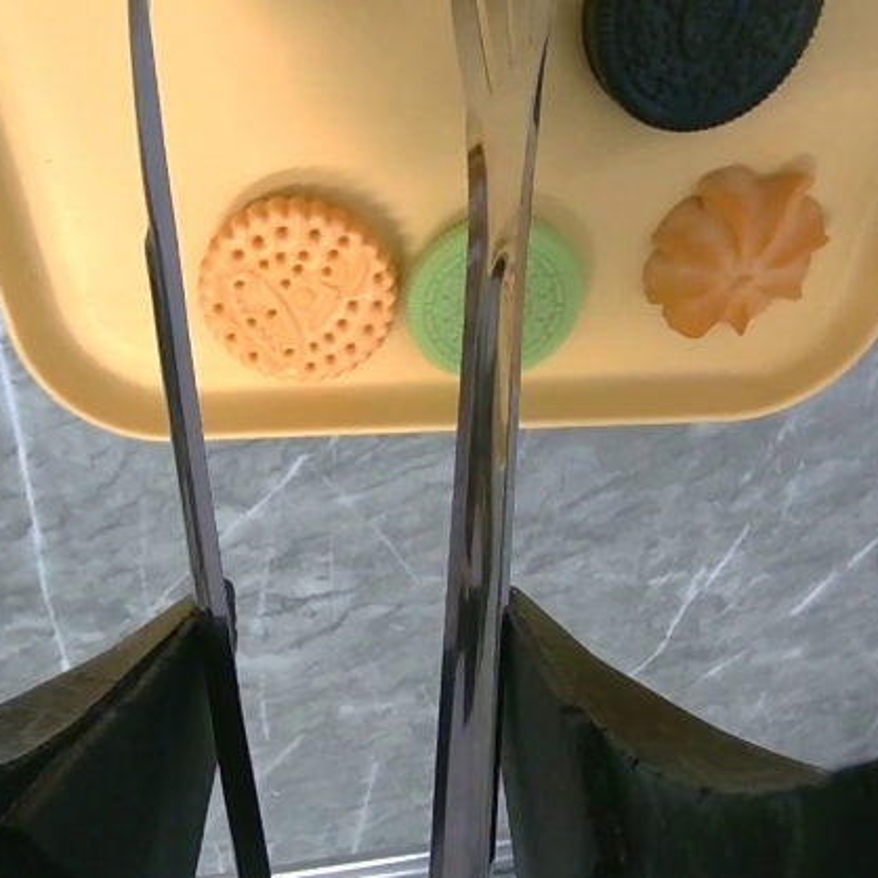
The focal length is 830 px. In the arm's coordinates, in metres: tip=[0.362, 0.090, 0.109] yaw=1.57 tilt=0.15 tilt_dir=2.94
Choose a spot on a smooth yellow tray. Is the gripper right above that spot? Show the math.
Smooth yellow tray: pixel (326, 95)
Spot straight below the gripper: (359, 359)
Offset right in the image ≈ -0.005 m
Offset up in the image ≈ 0.060 m
Image right, in the arm's axes = (cos(yaw), sin(yaw)) = (cos(1.57), sin(1.57)) = (0.001, 1.000)
Image up, in the arm's axes = (-sin(yaw), cos(yaw)) = (-1.000, 0.001)
Move = offset right * image right + offset up * image up = -0.005 * (0.001, 1.000) + 0.060 * (-1.000, 0.001) = (-0.060, -0.005) m
New position = tip + move = (0.362, 0.090) + (-0.060, -0.005) = (0.302, 0.085) m
Length of the move = sqrt((-0.060)^2 + (-0.005)^2) = 0.060 m
Lined up (within 0.02 m)? 0.060 >= 0.02, so no
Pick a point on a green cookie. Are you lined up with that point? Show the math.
Green cookie: pixel (435, 299)
Spot straight below the gripper: (359, 359)
Offset right in the image ≈ 0.020 m
Offset up in the image ≈ 0.014 m
Image right, in the arm's axes = (cos(yaw), sin(yaw)) = (cos(1.57), sin(1.57)) = (0.001, 1.000)
Image up, in the arm's axes = (-sin(yaw), cos(yaw)) = (-1.000, 0.001)
Move = offset right * image right + offset up * image up = 0.020 * (0.001, 1.000) + 0.014 * (-1.000, 0.001) = (-0.014, 0.020) m
New position = tip + move = (0.362, 0.090) + (-0.014, 0.020) = (0.348, 0.110) m
Length of the move = sqrt((-0.014)^2 + 0.020^2) = 0.024 m
Lined up (within 0.02 m)? 0.024 >= 0.02, so no
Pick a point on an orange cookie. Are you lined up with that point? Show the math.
Orange cookie: pixel (295, 274)
Spot straight below the gripper: (359, 359)
Offset right in the image ≈ -0.014 m
Offset up in the image ≈ 0.024 m
Image right, in the arm's axes = (cos(yaw), sin(yaw)) = (cos(1.57), sin(1.57)) = (0.001, 1.000)
Image up, in the arm's axes = (-sin(yaw), cos(yaw)) = (-1.000, 0.001)
Move = offset right * image right + offset up * image up = -0.014 * (0.001, 1.000) + 0.024 * (-1.000, 0.001) = (-0.024, -0.014) m
New position = tip + move = (0.362, 0.090) + (-0.024, -0.014) = (0.338, 0.076) m
Length of the move = sqrt((-0.024)^2 + (-0.014)^2) = 0.028 m
Lined up (within 0.02 m)? 0.028 >= 0.02, so no
